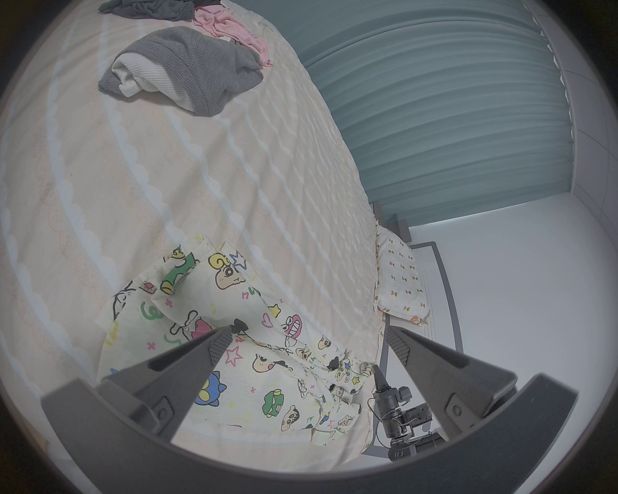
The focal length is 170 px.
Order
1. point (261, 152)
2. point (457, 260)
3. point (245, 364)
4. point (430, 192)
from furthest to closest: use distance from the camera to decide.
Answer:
point (430, 192) → point (457, 260) → point (261, 152) → point (245, 364)

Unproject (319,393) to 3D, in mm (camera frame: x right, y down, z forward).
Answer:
(20, 259, 238)

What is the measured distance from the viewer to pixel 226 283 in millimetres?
163

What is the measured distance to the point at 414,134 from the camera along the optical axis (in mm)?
1012

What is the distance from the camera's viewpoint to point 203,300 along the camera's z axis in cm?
14.4

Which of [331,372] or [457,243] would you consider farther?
[457,243]

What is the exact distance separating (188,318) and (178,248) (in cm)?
7.1

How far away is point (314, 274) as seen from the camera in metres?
0.362

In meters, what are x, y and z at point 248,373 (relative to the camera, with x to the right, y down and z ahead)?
(-0.073, 0.154, 0.167)

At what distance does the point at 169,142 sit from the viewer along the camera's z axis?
0.144 metres

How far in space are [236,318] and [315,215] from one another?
0.313 m

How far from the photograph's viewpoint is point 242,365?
164 mm

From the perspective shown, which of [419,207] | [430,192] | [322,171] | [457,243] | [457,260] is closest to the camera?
[322,171]

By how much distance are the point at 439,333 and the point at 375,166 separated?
133.6 centimetres

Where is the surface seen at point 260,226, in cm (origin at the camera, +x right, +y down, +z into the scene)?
(-7.5, -3.2, 25.4)

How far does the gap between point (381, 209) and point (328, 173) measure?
1227 millimetres

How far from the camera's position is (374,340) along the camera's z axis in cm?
69.9

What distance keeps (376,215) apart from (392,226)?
9.29 inches

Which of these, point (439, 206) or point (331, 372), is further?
point (439, 206)

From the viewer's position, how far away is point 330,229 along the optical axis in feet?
1.548

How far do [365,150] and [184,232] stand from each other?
1474 mm

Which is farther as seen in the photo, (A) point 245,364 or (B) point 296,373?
(B) point 296,373

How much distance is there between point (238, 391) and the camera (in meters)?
0.146
